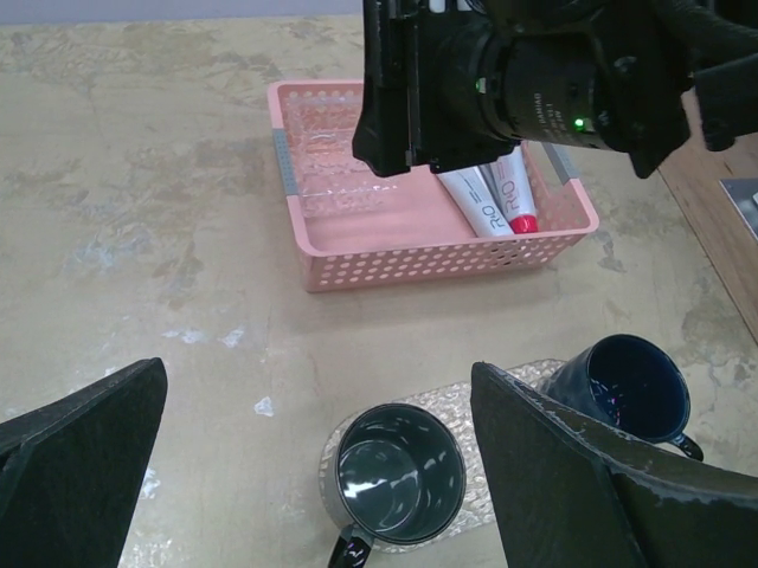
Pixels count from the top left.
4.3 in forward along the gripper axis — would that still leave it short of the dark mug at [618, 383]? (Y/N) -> Y
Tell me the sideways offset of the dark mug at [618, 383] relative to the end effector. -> 10.3 in right
